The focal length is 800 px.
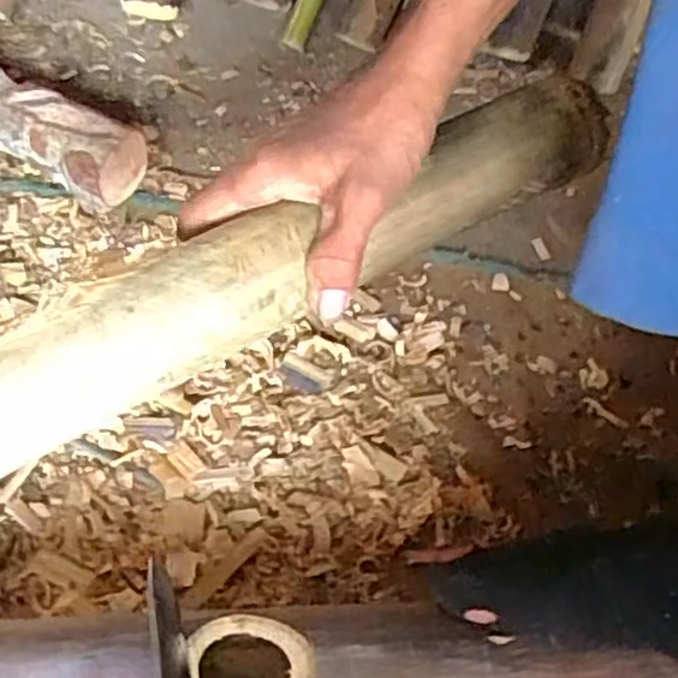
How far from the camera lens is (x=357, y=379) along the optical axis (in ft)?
2.094

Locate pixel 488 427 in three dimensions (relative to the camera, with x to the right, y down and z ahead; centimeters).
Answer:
(11.0, 6.5, 62.9)

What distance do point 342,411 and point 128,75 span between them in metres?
0.446

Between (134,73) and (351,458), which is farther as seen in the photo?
(134,73)

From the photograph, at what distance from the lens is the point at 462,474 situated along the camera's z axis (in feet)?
1.976

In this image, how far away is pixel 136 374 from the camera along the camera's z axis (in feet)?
1.214

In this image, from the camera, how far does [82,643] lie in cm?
43.6

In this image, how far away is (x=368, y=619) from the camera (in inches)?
18.35

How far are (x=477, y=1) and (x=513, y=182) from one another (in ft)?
0.351

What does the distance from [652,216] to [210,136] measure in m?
0.545

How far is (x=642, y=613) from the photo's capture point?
46.3 centimetres

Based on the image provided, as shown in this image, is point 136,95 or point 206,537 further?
point 136,95

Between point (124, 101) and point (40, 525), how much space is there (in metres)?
0.445

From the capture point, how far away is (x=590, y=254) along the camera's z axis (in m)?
0.343

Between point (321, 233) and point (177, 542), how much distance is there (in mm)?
258

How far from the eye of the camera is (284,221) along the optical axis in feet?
1.299

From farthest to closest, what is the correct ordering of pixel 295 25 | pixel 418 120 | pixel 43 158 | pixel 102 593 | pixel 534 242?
pixel 295 25 > pixel 534 242 > pixel 43 158 > pixel 102 593 > pixel 418 120

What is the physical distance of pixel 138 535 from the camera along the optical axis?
54.0cm

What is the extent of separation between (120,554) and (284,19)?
63.1cm

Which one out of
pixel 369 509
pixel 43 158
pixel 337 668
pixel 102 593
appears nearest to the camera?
pixel 337 668

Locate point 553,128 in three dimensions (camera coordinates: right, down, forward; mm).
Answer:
(120, -121, 459)

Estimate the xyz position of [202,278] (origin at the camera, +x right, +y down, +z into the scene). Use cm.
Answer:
(-6.7, -3.0, 37.6)

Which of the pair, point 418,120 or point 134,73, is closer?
point 418,120
